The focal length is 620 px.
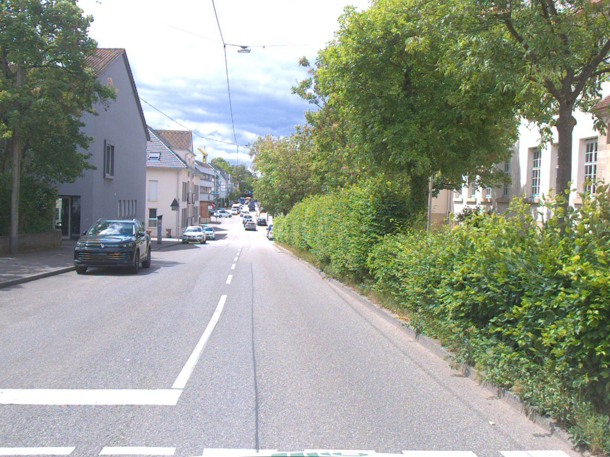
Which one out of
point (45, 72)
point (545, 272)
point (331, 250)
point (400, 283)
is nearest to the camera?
point (545, 272)

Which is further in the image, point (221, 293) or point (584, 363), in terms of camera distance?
point (221, 293)

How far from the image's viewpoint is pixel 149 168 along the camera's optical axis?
67.3 meters

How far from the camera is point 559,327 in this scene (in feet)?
15.8

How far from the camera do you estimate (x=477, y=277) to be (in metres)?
6.68

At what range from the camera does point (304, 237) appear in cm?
2789

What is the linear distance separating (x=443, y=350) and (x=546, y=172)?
2378cm

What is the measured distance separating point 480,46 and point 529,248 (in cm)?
223

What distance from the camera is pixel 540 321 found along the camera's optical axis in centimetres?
535

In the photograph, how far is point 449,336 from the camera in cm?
788

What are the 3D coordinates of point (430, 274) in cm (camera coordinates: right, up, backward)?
(174, -60, -859)

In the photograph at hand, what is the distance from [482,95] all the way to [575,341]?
23.6ft

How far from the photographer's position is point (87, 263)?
1801 centimetres

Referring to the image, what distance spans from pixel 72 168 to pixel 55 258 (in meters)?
11.2

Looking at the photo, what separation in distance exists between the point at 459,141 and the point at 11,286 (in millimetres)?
10491

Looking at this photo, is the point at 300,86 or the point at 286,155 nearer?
the point at 300,86

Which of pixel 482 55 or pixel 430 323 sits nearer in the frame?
pixel 482 55

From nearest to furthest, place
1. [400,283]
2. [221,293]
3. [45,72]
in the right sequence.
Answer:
[400,283] → [221,293] → [45,72]

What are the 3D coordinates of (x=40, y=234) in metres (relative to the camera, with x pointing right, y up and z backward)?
(-12.13, -0.24, -27.95)

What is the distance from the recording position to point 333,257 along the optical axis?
18.5 m

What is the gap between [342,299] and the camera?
43.8ft

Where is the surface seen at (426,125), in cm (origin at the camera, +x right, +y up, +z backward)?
(242, 196, -1228)

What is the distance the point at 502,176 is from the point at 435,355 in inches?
887
